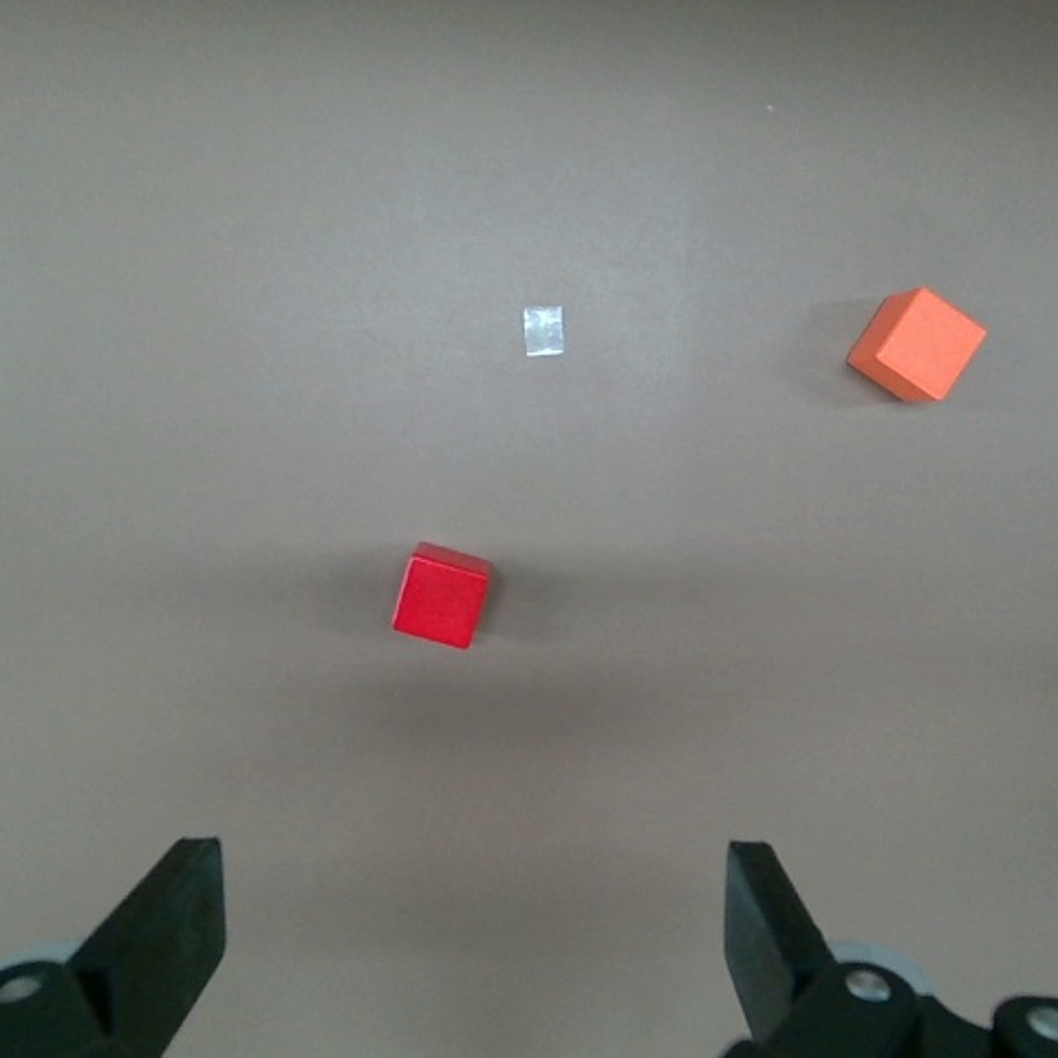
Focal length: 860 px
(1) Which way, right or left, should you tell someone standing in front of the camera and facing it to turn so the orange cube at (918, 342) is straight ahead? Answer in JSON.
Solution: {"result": "left"}
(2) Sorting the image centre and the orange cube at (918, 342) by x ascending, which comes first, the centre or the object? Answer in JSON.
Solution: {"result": "the centre"}
